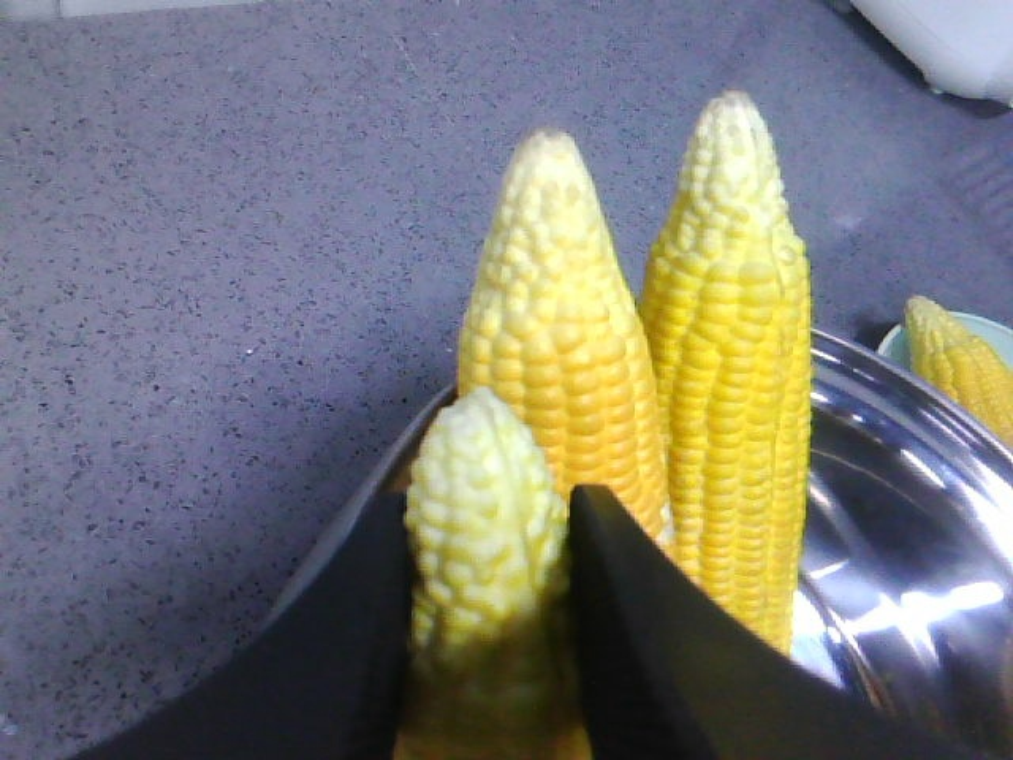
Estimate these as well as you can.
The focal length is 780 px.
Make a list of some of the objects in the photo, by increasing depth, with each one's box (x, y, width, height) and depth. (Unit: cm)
1. shiny metal bowl: [793, 332, 220, 423], 25.9 cm
2. light green bowl: [877, 312, 136, 58], 42.1 cm
3. white plastic object: [852, 0, 161, 108], 59.9 cm

